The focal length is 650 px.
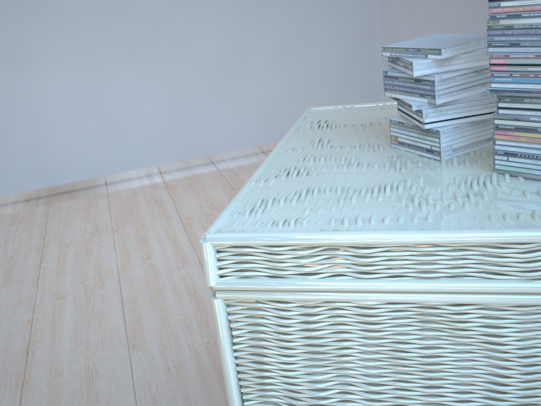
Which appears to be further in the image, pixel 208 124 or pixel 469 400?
pixel 208 124

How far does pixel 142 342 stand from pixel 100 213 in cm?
107

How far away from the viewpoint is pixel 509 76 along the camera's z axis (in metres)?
0.88

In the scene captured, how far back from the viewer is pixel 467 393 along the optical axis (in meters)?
0.86

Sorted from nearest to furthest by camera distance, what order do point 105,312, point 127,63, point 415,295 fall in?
point 415,295, point 105,312, point 127,63

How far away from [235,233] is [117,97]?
2.12 m

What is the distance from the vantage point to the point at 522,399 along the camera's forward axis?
84cm

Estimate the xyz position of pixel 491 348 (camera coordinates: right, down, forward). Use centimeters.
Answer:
(28, 18, 83)

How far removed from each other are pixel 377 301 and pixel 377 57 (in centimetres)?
243

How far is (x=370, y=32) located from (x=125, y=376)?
2.13 meters

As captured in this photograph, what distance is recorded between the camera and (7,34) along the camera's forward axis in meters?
2.62

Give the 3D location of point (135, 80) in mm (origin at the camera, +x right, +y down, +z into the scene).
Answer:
(-595, -539, 2816)

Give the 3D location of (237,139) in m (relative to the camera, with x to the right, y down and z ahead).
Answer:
(-0.16, -0.30, 3.03)

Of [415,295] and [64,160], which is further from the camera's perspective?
[64,160]

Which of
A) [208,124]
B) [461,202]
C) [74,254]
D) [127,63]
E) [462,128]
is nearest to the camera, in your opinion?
[461,202]

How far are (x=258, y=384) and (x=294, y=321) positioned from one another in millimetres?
135

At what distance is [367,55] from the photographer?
3.08 m

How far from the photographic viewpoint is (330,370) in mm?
903

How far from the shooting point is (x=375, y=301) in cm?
83

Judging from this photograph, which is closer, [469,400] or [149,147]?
[469,400]

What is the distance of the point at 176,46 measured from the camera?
2822 millimetres

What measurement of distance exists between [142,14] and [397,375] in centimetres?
225

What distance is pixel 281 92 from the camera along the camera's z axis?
9.90 feet
